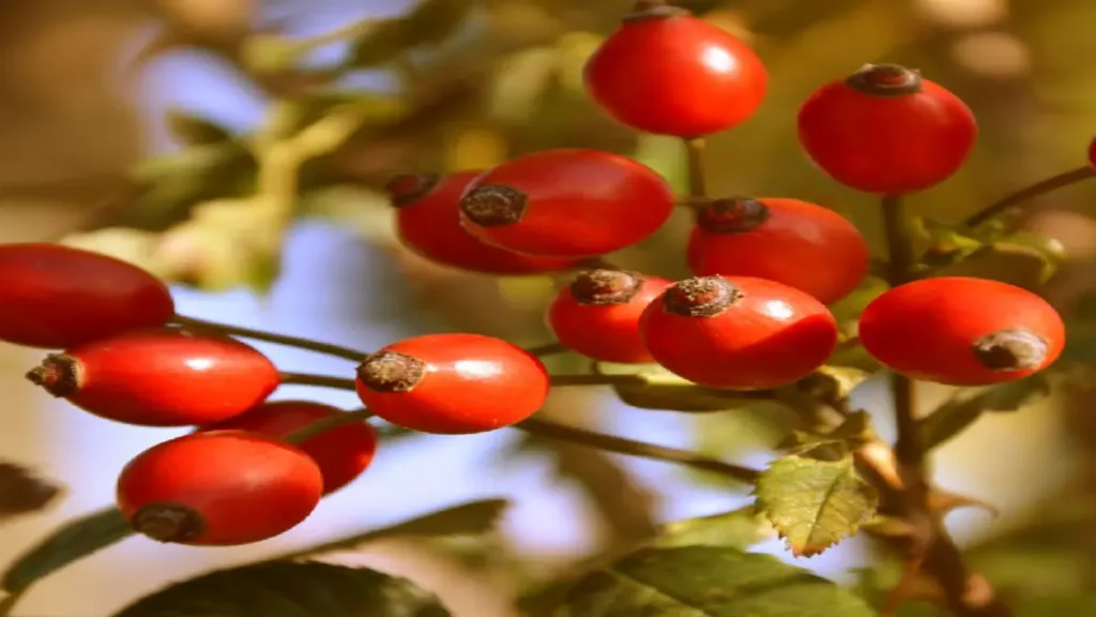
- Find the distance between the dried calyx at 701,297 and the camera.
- 10.9 centimeters
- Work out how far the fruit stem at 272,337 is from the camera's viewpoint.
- 12.9 centimeters
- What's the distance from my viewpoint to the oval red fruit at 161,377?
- 11.6 centimeters
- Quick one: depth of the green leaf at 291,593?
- 13.4 centimeters
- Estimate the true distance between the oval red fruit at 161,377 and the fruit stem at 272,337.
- 1.4 centimeters
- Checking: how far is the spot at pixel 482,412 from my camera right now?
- 11.4 centimeters
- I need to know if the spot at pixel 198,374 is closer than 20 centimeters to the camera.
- yep
